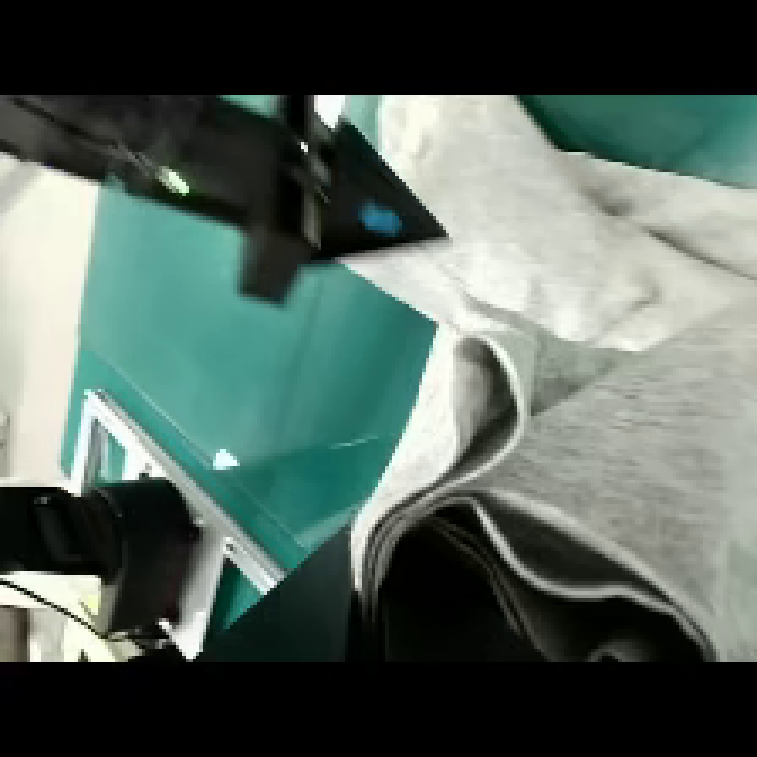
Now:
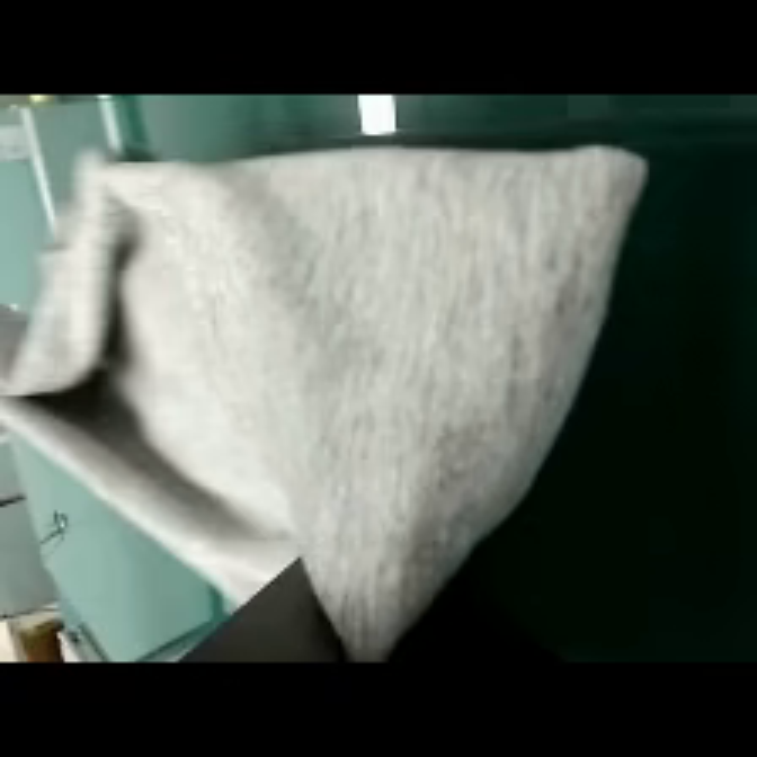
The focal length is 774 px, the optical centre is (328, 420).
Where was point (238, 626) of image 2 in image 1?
on the gripper
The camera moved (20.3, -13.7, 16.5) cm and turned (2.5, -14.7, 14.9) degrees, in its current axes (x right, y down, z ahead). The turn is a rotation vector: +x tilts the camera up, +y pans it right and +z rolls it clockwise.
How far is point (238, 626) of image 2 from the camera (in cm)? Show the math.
Match in image 1: it moves with the camera, so can't triangulate
Depth: about 11.5 cm
